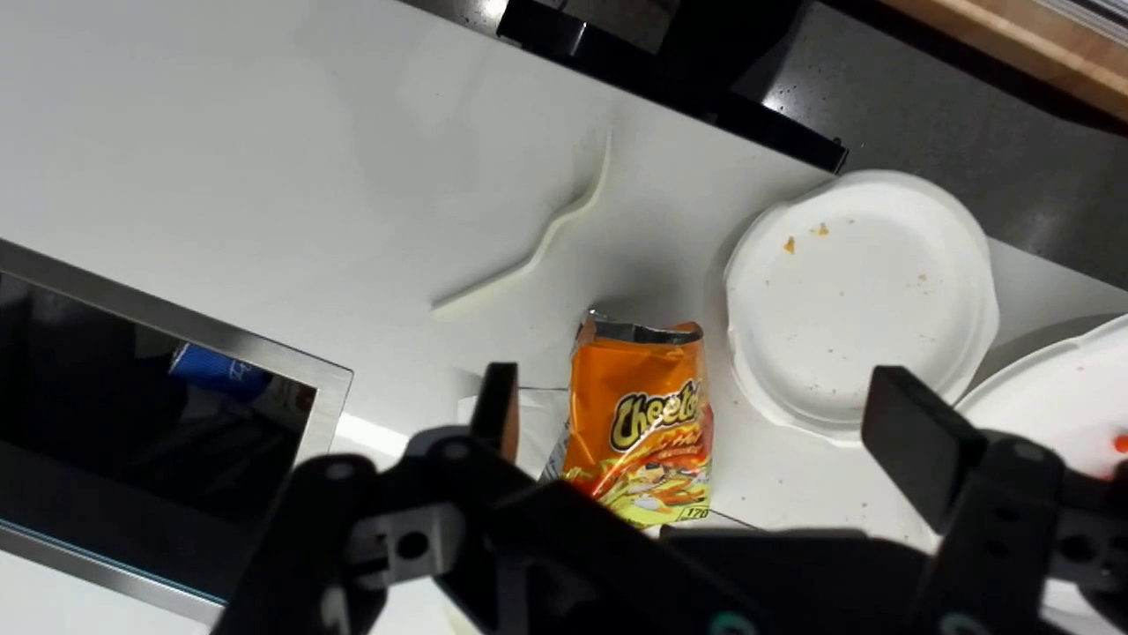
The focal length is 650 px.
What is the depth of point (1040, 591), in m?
0.076
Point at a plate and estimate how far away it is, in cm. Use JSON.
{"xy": [1049, 389], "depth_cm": 36.0}
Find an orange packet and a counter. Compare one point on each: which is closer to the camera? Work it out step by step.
Orange packet: pixel (642, 414), depth ≈ 29.5 cm
Counter: pixel (219, 160), depth ≈ 36.0 cm
Comparison: 29.5 < 36.0
Answer: orange packet
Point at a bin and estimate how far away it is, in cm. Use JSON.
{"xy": [331, 397], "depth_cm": 37.9}
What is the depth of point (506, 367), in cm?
15.1
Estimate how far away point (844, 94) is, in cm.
102.2
